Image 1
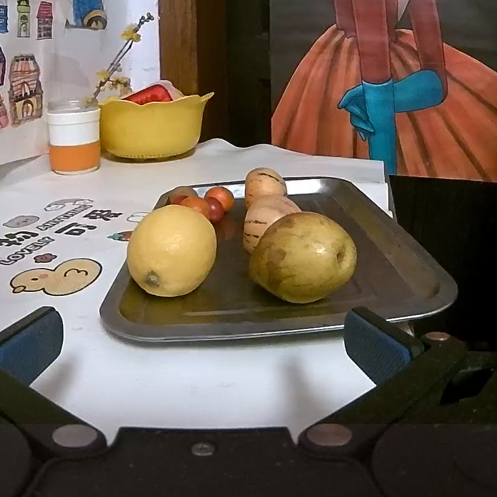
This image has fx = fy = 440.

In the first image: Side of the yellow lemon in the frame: left.
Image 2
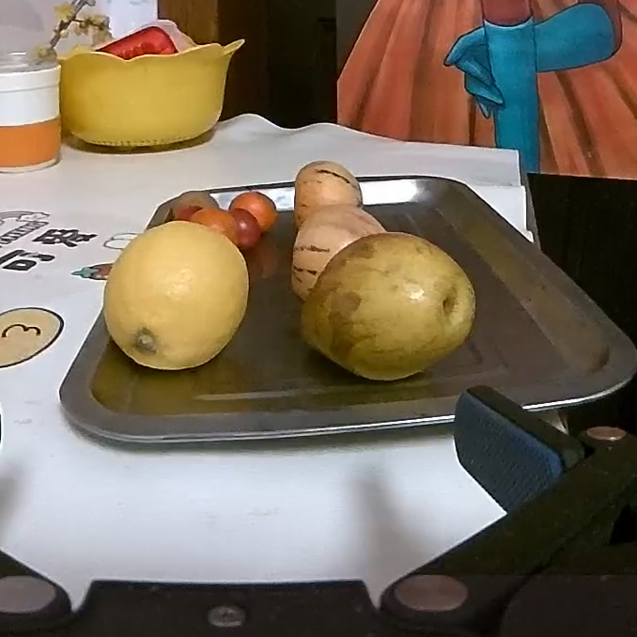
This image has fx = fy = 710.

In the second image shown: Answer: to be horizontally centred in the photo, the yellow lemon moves right.
